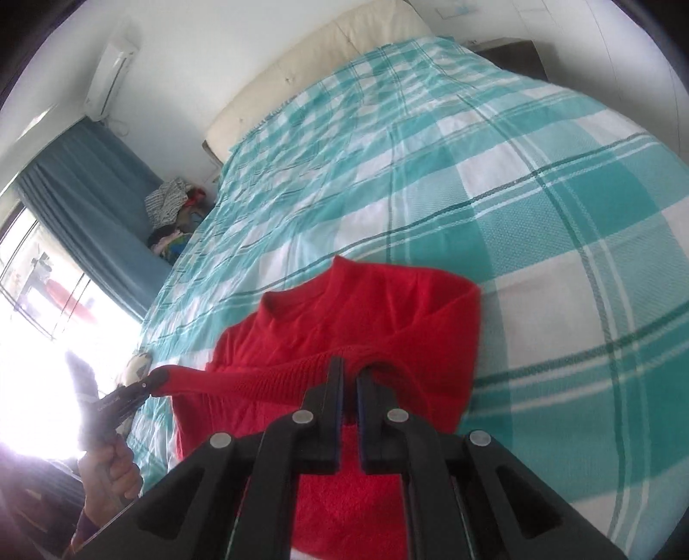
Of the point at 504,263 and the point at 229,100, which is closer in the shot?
the point at 504,263

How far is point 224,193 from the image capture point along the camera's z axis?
4.687 ft

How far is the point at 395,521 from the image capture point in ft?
0.421

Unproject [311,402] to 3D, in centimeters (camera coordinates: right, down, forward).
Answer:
(-1.3, 3.8, 9.0)

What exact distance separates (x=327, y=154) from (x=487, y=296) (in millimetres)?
659

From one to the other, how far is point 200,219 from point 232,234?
67.75 inches

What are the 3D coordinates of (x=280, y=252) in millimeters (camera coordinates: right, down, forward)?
(-112, -74, 428)

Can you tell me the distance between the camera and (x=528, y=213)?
0.182m

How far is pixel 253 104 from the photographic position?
1242mm

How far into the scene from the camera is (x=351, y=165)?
49.5cm

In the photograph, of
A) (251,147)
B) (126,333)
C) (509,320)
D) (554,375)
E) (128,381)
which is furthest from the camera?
(126,333)

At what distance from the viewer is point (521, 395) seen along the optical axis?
13.6 cm

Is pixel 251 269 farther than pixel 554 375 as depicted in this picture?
Yes

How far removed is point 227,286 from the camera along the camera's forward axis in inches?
20.07

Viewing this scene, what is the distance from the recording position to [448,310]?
18.2cm

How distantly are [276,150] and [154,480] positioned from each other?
139.4cm

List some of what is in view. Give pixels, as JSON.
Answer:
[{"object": "wall-mounted air conditioner", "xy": [112, 69]}, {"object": "blue curtain", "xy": [86, 206]}]

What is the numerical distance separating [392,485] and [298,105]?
1.479 metres
